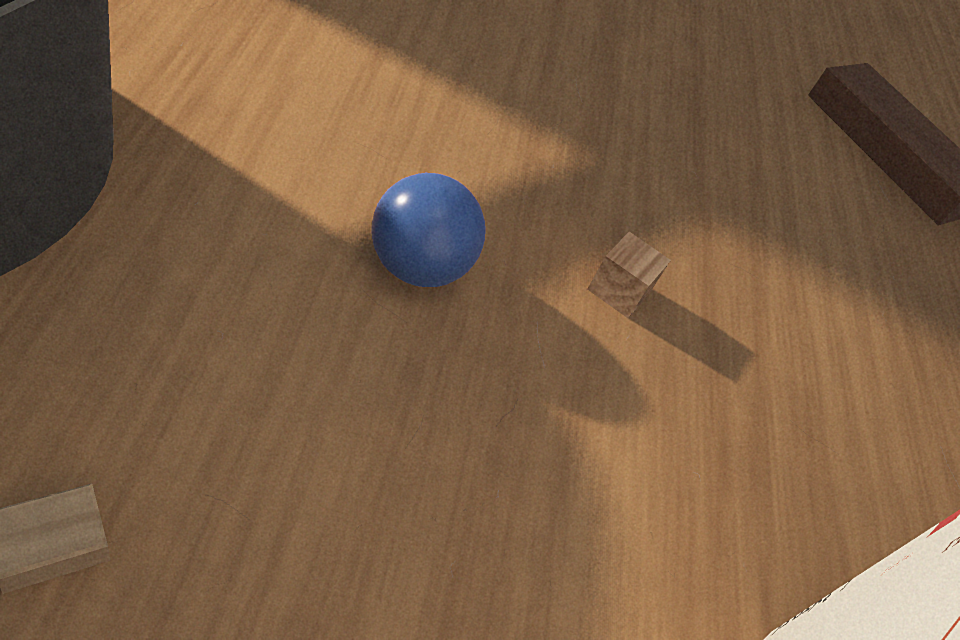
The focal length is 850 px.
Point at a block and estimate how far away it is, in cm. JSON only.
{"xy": [628, 274], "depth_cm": 33.7}
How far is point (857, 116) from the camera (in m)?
0.48
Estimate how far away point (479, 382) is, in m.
0.31
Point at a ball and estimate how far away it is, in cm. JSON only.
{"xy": [428, 230], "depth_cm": 29.8}
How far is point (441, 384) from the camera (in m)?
0.30
